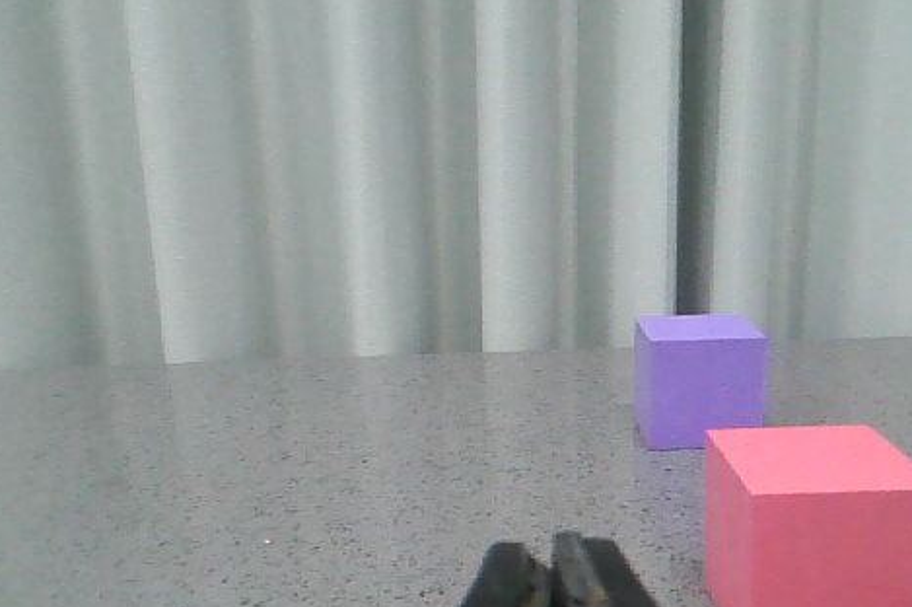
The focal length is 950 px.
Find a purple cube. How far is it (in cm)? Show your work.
Position in the image: (701, 376)
Endpoints: (701, 314), (701, 446)
Apparent size = 446 - 314 = 132 px
Physical size ≈ 7.6 cm
Distance = focal length × physical size / apparent size = 950 × 7.6 / 132 = 54.7 cm
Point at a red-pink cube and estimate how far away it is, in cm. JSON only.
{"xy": [823, 539], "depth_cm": 29.7}
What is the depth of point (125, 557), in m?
0.396
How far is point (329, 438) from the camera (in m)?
0.535
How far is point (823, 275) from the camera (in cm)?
75.6
